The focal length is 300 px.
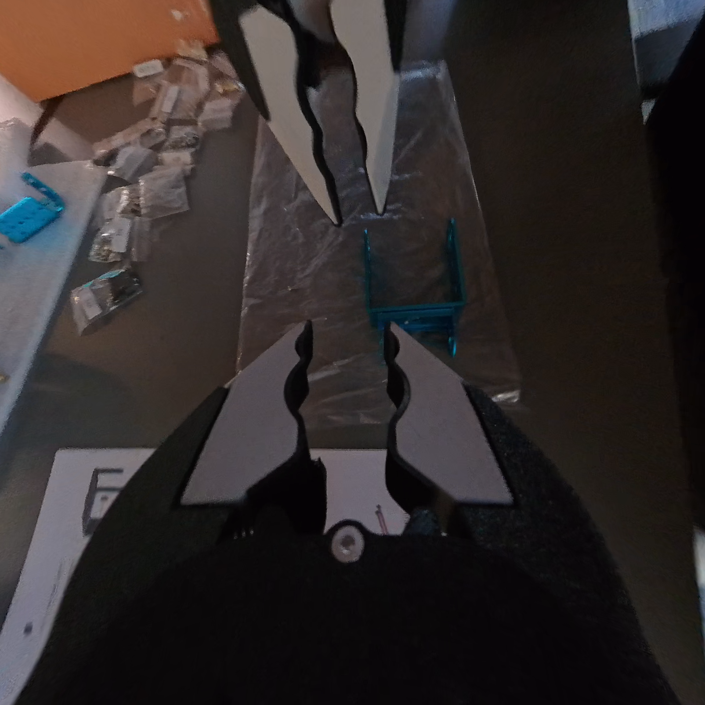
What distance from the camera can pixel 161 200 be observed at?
263 millimetres

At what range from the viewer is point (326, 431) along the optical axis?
7.17 inches

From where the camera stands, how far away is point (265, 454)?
72mm

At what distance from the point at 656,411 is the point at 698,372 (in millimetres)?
31

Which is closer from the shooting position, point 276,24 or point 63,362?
point 276,24

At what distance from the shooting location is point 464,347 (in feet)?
0.600

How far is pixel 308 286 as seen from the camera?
0.215 meters

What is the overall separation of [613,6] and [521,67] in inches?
3.66

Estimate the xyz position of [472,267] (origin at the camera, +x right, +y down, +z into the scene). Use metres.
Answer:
(0.080, -0.057, 0.198)

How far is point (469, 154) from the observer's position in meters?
0.226

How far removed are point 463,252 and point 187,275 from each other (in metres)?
0.211

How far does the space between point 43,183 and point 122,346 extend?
229mm

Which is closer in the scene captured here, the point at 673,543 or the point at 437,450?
the point at 437,450

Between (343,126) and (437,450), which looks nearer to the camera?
(437,450)

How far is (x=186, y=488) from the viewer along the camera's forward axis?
0.064m

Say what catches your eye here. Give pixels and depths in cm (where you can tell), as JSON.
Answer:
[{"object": "clear plastic sheet", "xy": [305, 267]}, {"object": "blue U-shaped metal bracket", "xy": [416, 313], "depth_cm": 17.1}, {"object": "white instruction sheet", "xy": [57, 515], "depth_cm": 19.4}, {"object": "orange box", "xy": [95, 38], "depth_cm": 31.0}]

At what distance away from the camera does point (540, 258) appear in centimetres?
19.1

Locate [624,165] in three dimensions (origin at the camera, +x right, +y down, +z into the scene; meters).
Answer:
(0.184, -0.127, 0.200)
